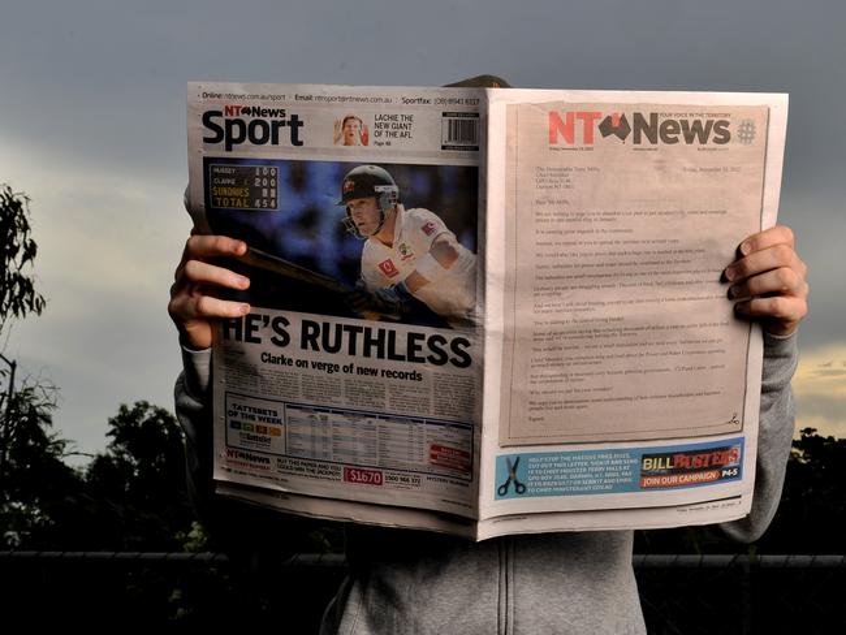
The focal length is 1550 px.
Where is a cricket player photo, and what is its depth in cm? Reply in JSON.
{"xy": [359, 240], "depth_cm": 149.0}
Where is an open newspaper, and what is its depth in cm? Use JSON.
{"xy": [484, 302], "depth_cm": 146.0}
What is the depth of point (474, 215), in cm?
145.8
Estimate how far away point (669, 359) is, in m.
1.508
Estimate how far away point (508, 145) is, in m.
1.452
